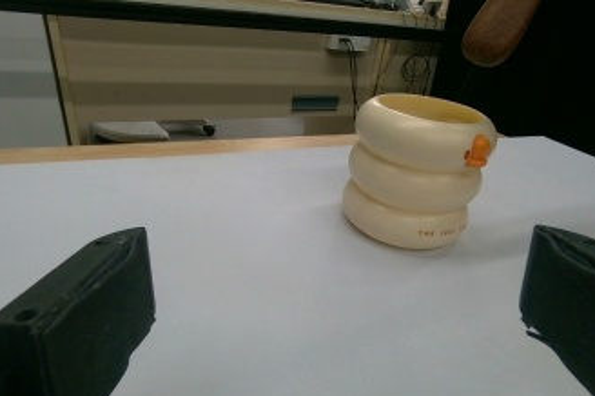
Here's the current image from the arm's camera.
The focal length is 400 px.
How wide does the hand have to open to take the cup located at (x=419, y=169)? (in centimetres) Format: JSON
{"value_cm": 9.6}
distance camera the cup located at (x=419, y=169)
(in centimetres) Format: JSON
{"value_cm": 27.0}
